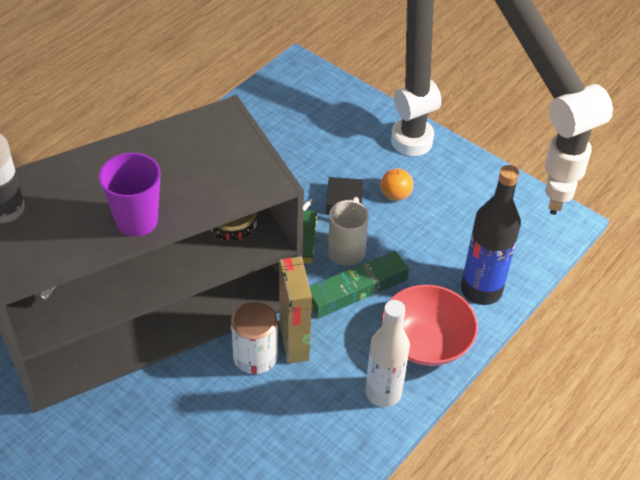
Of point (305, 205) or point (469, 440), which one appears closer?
point (305, 205)

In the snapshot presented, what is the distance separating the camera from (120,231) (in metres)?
1.58

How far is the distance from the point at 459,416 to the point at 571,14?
176.4 cm

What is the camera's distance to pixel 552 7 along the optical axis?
12.704 feet

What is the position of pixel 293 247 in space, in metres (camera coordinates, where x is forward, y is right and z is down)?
(1.757, -0.044, 0.012)

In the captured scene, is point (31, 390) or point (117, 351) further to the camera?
point (117, 351)

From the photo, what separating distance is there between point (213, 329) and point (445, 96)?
1.93 metres

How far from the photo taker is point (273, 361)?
1772mm

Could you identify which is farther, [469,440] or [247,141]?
[469,440]

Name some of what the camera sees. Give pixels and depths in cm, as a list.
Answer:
- box (294, 309): 167.5 cm
- cup (132, 181): 157.9 cm

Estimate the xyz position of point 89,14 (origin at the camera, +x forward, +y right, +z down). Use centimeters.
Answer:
(376.9, -81.5, -79.8)

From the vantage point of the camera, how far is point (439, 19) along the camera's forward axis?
3808mm

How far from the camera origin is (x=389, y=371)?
1661 mm

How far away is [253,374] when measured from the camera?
1.77 m

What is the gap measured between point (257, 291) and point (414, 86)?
49.3 cm

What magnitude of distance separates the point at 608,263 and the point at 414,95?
1315 mm

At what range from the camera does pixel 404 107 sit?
2.04 m

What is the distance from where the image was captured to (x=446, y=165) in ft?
6.90
